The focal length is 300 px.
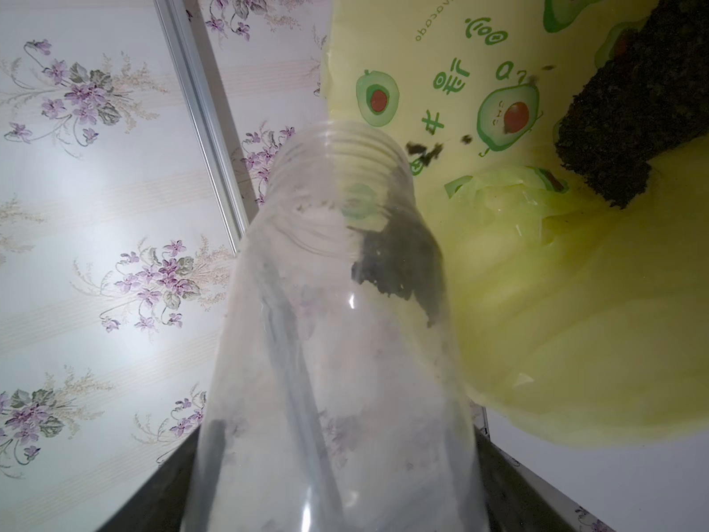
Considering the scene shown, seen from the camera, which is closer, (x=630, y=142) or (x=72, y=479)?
(x=630, y=142)

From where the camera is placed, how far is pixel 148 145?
14.95 inches

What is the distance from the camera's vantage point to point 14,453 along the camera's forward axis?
1.138 ft

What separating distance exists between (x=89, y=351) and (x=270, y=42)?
1.560 feet

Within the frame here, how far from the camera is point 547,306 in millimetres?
208

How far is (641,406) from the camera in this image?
12.4 cm

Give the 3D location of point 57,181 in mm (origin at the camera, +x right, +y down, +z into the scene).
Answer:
(-365, -97, 344)

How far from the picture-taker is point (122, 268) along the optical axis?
0.380m

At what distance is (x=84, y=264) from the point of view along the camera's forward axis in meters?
0.363

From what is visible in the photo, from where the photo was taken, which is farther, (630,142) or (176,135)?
(176,135)

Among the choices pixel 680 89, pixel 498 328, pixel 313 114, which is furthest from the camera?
pixel 313 114

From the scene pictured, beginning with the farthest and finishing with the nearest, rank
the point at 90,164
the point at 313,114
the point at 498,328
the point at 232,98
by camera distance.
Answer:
the point at 313,114 > the point at 232,98 > the point at 90,164 > the point at 498,328

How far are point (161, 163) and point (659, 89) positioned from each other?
529 millimetres

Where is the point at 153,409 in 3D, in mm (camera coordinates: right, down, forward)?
(-285, 190, 408)

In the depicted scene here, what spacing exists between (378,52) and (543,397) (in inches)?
9.17

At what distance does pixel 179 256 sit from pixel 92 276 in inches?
4.12

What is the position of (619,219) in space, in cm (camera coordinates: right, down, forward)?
(23.3, -3.8, 27.8)

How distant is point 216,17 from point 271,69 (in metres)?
0.089

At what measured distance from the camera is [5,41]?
31.1cm

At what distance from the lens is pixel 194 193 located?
16.08 inches

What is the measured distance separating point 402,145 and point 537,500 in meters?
0.253

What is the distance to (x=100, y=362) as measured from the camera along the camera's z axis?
0.378 metres

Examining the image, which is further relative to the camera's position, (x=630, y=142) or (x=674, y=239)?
(x=630, y=142)
